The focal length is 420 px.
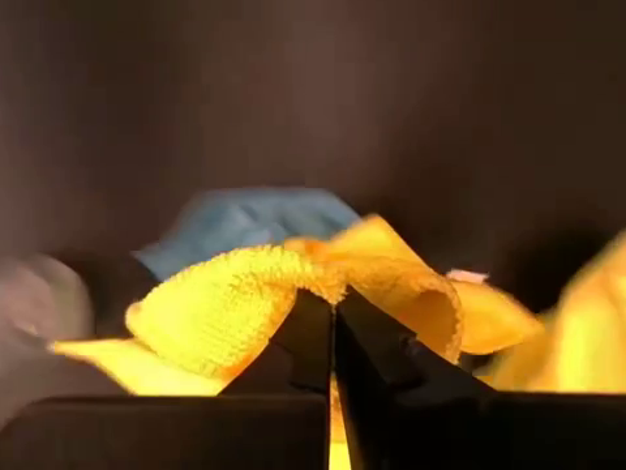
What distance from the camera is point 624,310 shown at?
196 millimetres

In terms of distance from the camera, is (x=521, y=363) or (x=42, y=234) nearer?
(x=521, y=363)

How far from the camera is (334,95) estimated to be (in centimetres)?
27.4

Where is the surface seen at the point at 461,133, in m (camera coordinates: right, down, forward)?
(0.090, -0.062, 0.264)

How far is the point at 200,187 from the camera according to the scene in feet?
0.981

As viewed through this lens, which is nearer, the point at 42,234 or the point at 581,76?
the point at 581,76

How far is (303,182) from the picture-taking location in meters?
0.286

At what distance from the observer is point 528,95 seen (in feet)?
0.834

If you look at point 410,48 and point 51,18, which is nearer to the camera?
point 410,48

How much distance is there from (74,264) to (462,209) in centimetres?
29.3

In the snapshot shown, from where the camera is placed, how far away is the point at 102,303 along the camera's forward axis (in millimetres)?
329

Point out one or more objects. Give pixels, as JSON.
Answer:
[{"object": "yellow microfiber towel", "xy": [258, 294]}]

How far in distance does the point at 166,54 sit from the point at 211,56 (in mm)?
34

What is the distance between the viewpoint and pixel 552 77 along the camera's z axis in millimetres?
251

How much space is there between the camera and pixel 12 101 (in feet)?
1.033

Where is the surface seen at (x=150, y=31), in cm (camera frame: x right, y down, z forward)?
(-11.3, -14.1, 28.8)

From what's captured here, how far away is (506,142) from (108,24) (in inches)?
11.01

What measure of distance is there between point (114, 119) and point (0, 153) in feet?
0.358
